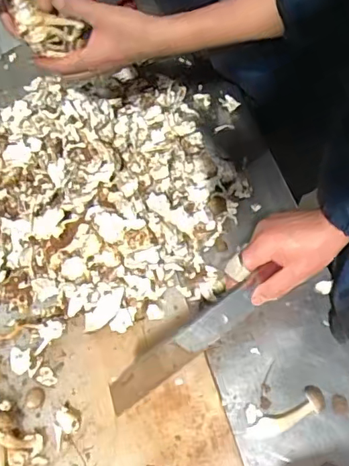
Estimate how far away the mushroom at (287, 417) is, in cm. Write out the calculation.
Edges: (249, 437), (321, 390)
Physical size ≈ 9.2 cm
Size in pixels = √((321 - 249)² + (437 - 390)²) = 86 px
Focal length ≈ 510 px
Depth = focal length · physical size / size in pixels = 510 · 9.2 / 86 = 54.6 cm
